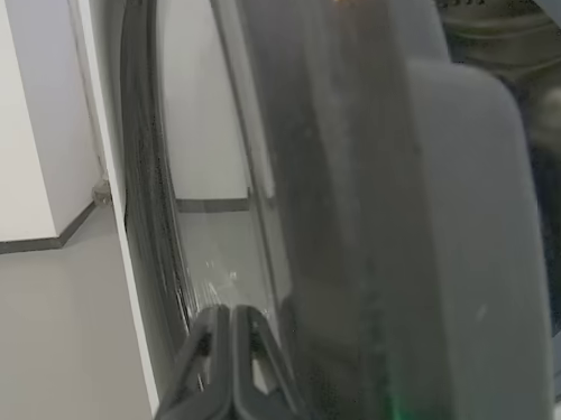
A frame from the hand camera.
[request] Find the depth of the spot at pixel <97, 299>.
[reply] ~119 centimetres
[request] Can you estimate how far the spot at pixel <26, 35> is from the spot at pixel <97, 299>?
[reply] ~73 centimetres
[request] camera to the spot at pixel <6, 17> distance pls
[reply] ~131 centimetres
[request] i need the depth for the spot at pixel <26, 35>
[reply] ~138 centimetres
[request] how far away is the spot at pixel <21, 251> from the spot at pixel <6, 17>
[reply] ~64 centimetres
